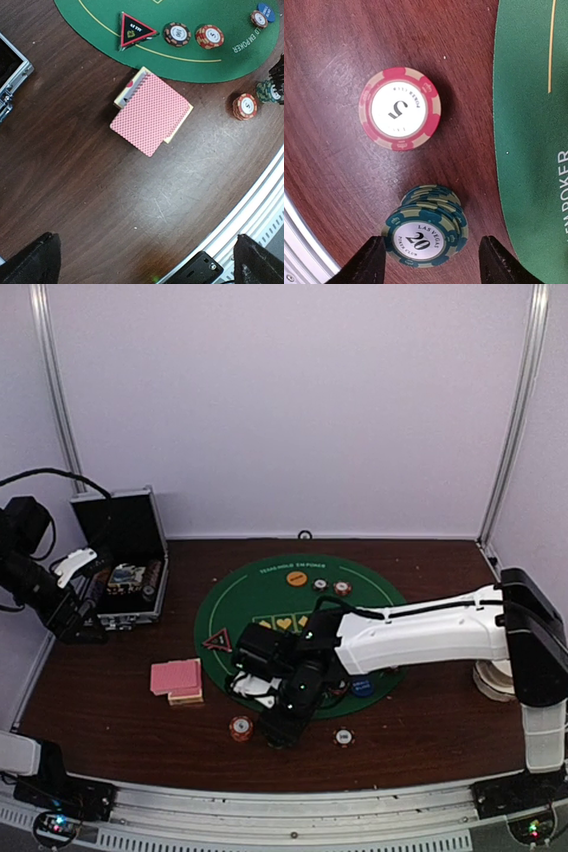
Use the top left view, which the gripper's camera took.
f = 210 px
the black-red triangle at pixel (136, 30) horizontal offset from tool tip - Left: 1.3 centimetres.
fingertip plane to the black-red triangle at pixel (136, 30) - 26.5 centimetres.
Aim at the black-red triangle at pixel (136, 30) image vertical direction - Up.
